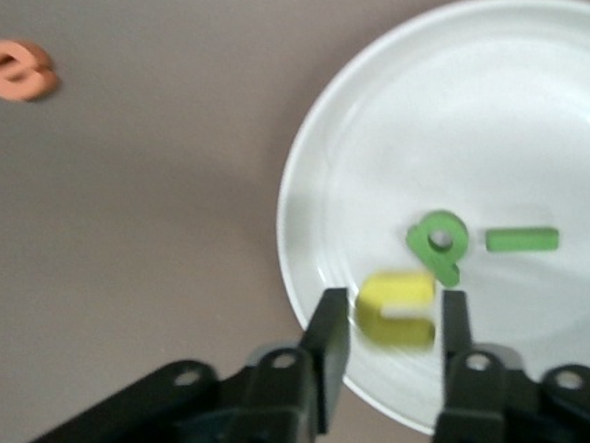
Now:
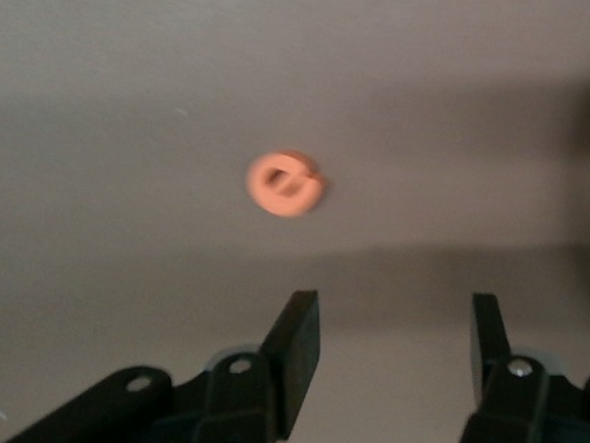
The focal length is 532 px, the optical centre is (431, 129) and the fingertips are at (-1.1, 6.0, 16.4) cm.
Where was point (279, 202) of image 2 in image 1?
[5, 87]
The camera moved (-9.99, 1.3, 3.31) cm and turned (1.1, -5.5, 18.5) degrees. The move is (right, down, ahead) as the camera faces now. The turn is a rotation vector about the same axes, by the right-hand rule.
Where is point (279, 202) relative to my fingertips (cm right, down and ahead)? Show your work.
Same point in image 1: (5, 87)
Lens distortion: small
With the camera's turn undone = (5, 87) rotated by (-1.1, 5.5, -18.5) degrees = (91, 220)
Shift in x = 91 - 279 = -188 px
Pixels from centre = 91 - 431 = -340 px
Depth = (focal length * move right - pixels from centre * move ahead) / shift = (532 * (-9.99) - (-340) * 3.31) / (-188) = (-5314.68 - (-1125.4)) / (-188) = -4189.28 / (-188) = 22.3 cm
Right of the camera = (x - centre x) * depth / focal length = (279 - 431) * 22.3 / 532 = -6.4 cm
Down from the camera = (y - centre y) * depth / focal length = (202 - 129) * 22.3 / 532 = 3.1 cm
From the fingertips = (right, down, depth) - fingertips = (-6.4, 3.1, 22.3) - (-1.1, 6.0, 16.4) = (-5.3, -2.9, 5.9) cm
Would the fingertips close on that exact spot? no
